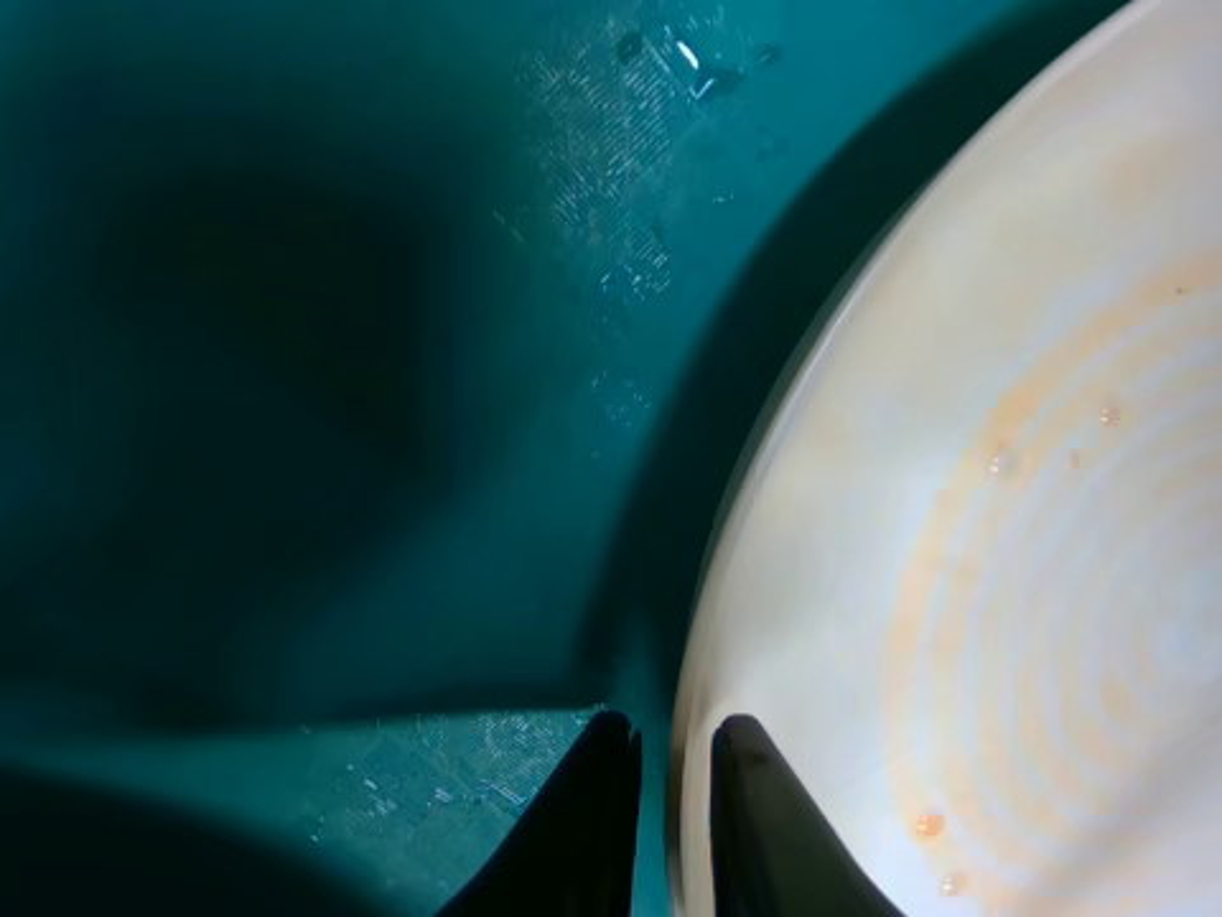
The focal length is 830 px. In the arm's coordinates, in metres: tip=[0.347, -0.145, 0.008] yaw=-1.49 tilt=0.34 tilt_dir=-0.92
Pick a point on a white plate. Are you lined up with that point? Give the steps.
White plate: at (1131, 533)
Where the gripper would land: (653, 723)
Error right in the image ≈ 0.070 m
Error up in the image ≈ 0.017 m
Image right, in the arm's axes = (cos(yaw), sin(yaw)) = (cos(-1.49), sin(-1.49)) = (0.081, -0.997)
Image up, in the arm's axes = (-sin(yaw), cos(yaw)) = (0.997, 0.081)
Move = error right * image right + error up * image up = 0.070 * (0.081, -0.997) + 0.017 * (0.997, 0.081) = (0.023, -0.068) m
Goal = tip + move = (0.347, -0.145) + (0.023, -0.068) = (0.370, -0.213) m
Length of the move = sqrt(0.023^2 + (-0.068)^2) = 0.072 m
Lined up (within 0.02 m)? 0.072 >= 0.02, so no
